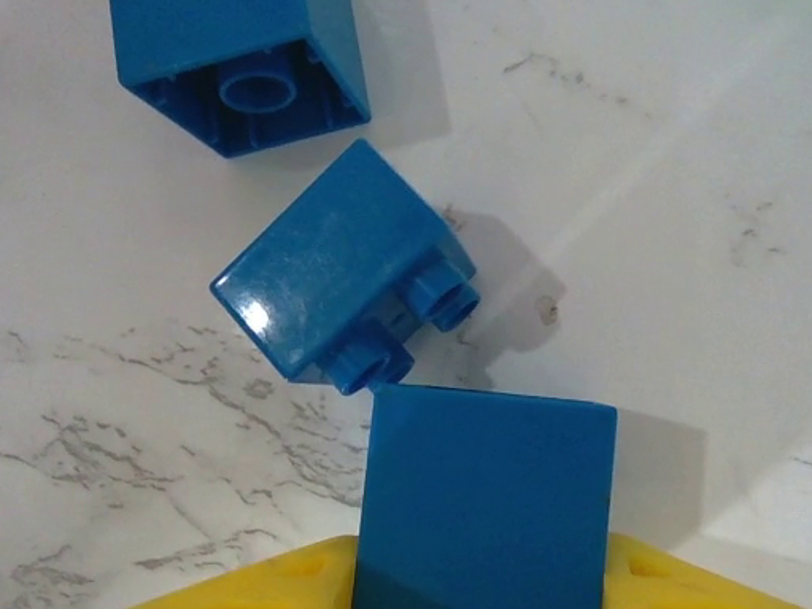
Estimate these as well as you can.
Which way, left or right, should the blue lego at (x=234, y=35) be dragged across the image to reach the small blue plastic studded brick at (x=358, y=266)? right
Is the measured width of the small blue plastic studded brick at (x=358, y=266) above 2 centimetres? yep
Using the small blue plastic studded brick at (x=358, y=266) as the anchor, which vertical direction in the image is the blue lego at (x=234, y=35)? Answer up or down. up
